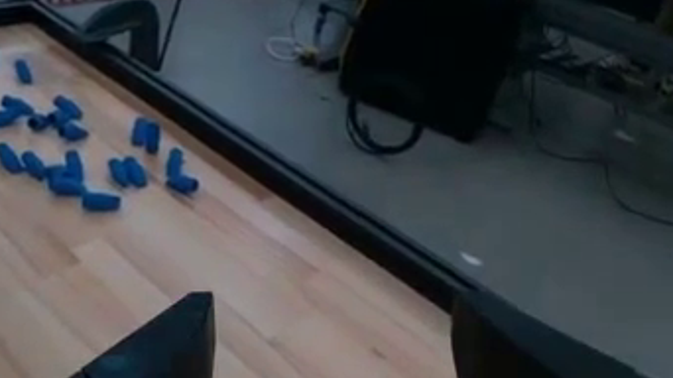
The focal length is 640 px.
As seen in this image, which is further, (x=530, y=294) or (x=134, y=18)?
(x=530, y=294)

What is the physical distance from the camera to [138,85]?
54.5 centimetres

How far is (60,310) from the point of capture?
1.091 feet

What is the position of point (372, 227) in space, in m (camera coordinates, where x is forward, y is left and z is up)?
(0.440, -0.023, -0.026)

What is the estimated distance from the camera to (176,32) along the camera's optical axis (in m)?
2.844

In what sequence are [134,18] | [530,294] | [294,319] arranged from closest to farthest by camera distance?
[294,319] → [134,18] → [530,294]

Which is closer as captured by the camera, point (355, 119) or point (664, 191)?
point (355, 119)

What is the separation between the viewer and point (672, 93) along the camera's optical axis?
114.62 inches

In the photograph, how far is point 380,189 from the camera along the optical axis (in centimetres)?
212.1

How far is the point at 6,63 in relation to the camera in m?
0.542

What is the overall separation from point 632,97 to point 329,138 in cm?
132.1

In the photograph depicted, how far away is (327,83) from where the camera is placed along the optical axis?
2.712 meters

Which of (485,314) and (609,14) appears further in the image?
(609,14)

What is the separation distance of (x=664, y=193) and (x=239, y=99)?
5.448 ft

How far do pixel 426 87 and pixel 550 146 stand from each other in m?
0.616

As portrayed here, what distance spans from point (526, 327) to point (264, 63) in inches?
107.92

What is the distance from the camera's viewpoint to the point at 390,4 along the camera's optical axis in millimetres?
2337

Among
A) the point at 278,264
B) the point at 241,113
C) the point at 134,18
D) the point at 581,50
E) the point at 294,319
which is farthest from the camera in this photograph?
the point at 581,50

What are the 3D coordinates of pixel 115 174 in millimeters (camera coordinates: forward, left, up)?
(438, 157, 11)

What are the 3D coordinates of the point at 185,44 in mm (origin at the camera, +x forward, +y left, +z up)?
(2760, 665, 633)

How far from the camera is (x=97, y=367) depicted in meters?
0.073

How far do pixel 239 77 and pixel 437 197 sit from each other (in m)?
0.970

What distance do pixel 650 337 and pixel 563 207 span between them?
0.599m
